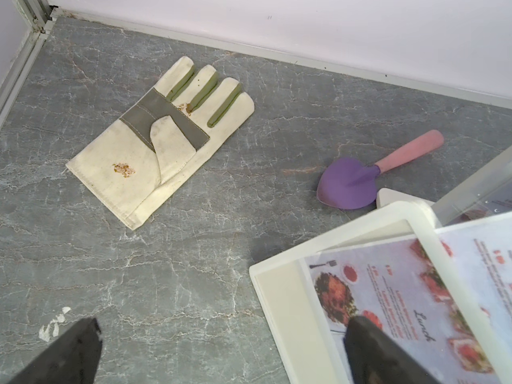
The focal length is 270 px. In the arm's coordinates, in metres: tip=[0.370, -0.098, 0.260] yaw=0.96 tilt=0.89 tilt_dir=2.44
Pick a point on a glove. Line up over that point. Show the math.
Glove: at (145, 156)
Going straight down, the gripper lands at: (192, 315)
Error right in the picture ≈ -0.072 m
Error up in the picture ≈ 0.189 m
Picture right, in the arm's axes = (cos(yaw), sin(yaw)) = (cos(0.96), sin(0.96)) = (0.574, 0.819)
Picture up, in the arm's axes = (-sin(yaw), cos(yaw)) = (-0.819, 0.574)
Move = error right × picture right + error up × picture up = -0.072 × (0.574, 0.819) + 0.189 × (-0.819, 0.574) = (-0.196, 0.050) m
Goal = tip + move = (0.370, -0.098) + (-0.196, 0.050) = (0.174, -0.048) m
Distance to move = √((-0.196)² + 0.050²) = 0.202 m
Already lined up (within 0.02 m)? 0.202 ≥ 0.02, so no
